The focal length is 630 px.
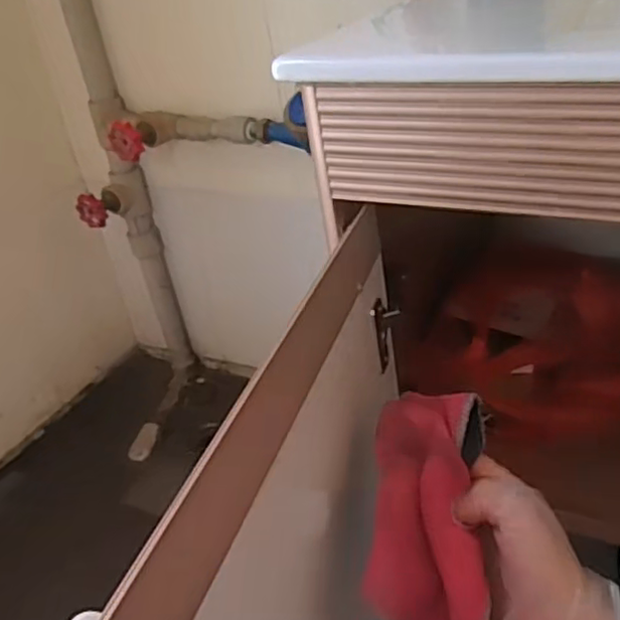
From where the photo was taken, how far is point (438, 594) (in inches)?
14.42

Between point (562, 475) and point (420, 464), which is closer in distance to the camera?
point (420, 464)

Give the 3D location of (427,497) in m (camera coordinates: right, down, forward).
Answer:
(0.068, 0.106, 0.374)

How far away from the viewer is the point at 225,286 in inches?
51.50

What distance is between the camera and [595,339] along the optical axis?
0.678 meters

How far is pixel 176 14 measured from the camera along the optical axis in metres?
1.063

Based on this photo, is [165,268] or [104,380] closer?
[165,268]

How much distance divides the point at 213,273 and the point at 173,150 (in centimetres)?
27.0

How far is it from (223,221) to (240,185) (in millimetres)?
84

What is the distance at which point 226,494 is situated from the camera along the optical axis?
0.939 feet

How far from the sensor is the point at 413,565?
368 mm

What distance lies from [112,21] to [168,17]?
9.1cm

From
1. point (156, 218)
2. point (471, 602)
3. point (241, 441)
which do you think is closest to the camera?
point (241, 441)

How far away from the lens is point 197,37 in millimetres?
1083

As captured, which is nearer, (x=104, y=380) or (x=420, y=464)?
(x=420, y=464)

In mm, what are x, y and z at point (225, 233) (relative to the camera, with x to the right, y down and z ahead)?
(-162, -154, 1247)

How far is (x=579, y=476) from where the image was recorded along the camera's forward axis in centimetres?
63.5

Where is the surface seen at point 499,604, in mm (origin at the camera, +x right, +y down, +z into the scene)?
(105, 160, 361)

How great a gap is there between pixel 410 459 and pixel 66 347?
1.133 metres

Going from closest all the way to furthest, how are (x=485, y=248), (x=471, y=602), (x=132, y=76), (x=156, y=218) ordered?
(x=471, y=602)
(x=485, y=248)
(x=132, y=76)
(x=156, y=218)

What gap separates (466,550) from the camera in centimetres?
36.2

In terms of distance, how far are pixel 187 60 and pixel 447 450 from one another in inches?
36.85

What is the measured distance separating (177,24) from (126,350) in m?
0.729
